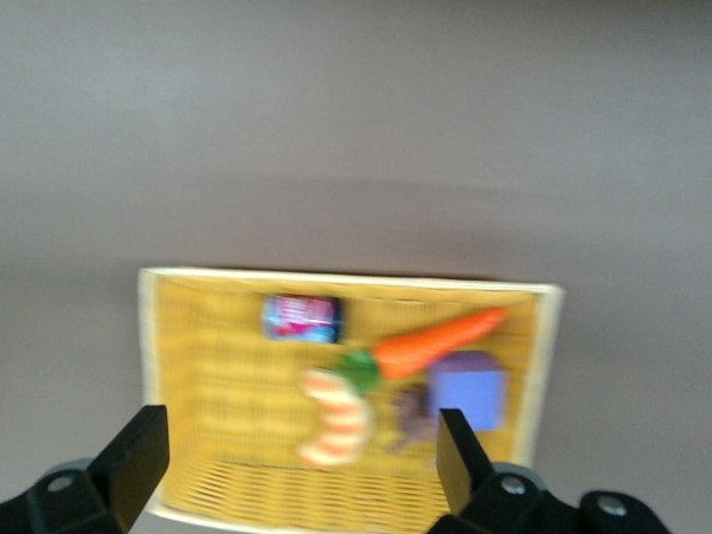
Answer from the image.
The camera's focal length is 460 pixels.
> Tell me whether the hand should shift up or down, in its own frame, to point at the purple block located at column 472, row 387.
Down.
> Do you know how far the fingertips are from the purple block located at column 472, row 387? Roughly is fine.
329 millimeters.
